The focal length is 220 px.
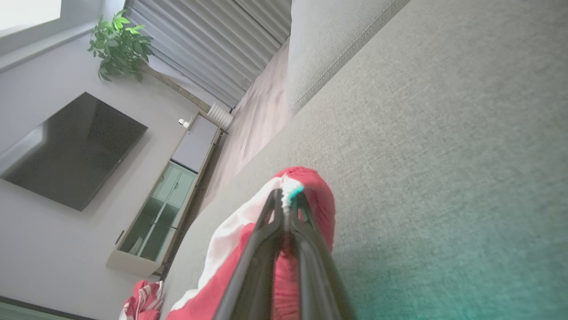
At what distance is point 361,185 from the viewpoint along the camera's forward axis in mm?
148

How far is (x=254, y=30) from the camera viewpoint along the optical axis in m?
3.135

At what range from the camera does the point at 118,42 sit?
2.561 m

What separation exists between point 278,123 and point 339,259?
60.42 inches

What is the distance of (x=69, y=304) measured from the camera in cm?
153.0

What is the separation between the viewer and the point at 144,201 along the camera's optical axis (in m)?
1.952

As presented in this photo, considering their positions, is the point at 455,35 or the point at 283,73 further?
the point at 283,73

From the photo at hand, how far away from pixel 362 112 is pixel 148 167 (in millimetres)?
2724

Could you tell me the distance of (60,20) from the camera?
238.7 centimetres

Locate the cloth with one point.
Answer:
(310,195)

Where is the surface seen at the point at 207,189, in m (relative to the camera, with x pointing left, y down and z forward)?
(0.852, 0.131, 2.421)

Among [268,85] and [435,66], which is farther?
[268,85]

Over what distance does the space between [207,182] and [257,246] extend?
2.699 m

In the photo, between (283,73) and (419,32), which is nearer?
(419,32)

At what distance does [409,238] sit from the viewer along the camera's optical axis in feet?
0.358

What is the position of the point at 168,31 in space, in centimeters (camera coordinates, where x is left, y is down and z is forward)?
(171.3, -215.5, 315.6)

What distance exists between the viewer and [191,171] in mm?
2394

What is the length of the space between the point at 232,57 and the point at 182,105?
108.8cm
